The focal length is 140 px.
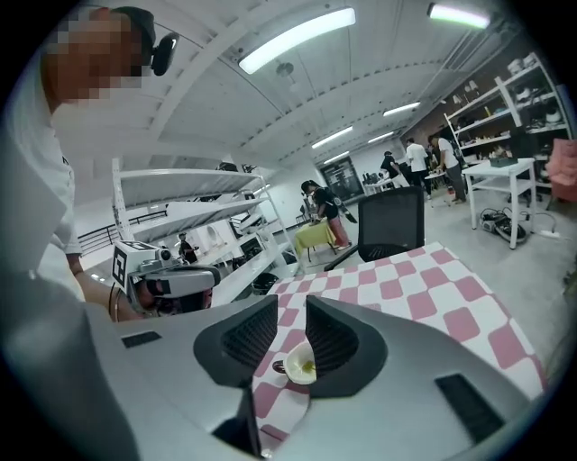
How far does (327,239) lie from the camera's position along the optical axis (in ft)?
7.680

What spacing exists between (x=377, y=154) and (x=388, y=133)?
40.14 inches

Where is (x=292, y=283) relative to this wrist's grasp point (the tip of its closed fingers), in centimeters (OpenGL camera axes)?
(2.4, -22.0, -55.7)

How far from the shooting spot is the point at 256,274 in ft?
4.865

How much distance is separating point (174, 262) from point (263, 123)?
3.034 meters

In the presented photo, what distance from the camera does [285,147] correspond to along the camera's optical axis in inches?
146.58

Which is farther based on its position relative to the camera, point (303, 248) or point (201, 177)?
point (303, 248)

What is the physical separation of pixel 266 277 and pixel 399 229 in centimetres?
171.4

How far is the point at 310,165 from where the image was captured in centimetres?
505.3

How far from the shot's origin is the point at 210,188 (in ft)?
5.637

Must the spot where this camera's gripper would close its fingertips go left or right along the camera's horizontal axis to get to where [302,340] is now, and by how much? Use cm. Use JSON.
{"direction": "right", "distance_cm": 4.4}

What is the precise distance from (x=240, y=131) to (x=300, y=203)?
364.2 cm

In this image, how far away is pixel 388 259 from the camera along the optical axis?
0.476 m

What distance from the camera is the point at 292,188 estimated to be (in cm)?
539.9

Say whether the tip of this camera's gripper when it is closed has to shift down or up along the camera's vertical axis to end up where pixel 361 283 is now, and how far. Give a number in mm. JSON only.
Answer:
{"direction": "down", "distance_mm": 141}

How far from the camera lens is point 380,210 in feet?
2.603

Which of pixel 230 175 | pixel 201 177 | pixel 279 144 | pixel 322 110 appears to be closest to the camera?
pixel 201 177

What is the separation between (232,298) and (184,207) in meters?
4.802

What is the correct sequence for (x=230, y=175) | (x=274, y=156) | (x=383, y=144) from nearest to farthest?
(x=230, y=175) → (x=274, y=156) → (x=383, y=144)

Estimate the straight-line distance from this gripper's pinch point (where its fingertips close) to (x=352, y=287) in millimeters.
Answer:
435

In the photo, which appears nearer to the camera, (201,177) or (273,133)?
(201,177)

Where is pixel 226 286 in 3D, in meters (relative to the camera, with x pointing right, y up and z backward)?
(-0.691, -0.635, -1.365)

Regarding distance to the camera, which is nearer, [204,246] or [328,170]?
[204,246]

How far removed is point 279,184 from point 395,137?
5472mm

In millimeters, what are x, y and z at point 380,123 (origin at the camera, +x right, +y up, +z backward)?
(3392, 3961, -3745)

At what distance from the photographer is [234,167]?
1867mm

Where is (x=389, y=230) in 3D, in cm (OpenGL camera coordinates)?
(62.4, -0.9, -73.0)
